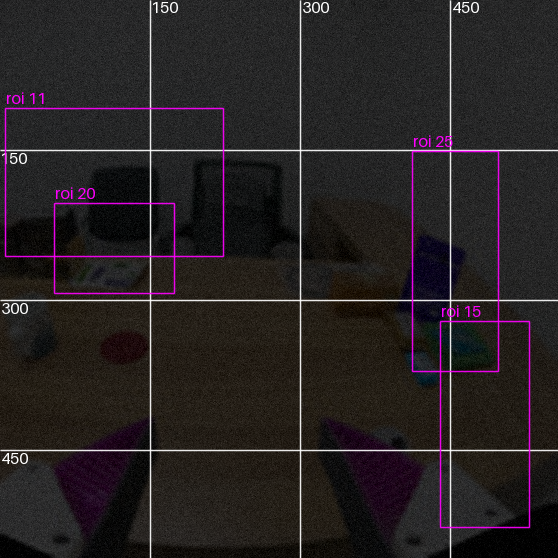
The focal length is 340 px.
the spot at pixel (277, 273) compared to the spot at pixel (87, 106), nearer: the spot at pixel (277, 273)
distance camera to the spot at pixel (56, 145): 155.9cm
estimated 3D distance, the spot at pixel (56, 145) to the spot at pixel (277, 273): 164.6cm
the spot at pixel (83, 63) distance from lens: 137.6cm
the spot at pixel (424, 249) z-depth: 74.5cm
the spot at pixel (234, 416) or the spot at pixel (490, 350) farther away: the spot at pixel (490, 350)
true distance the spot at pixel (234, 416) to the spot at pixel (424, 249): 56.3cm
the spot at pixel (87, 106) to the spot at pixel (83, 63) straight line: 28.1cm
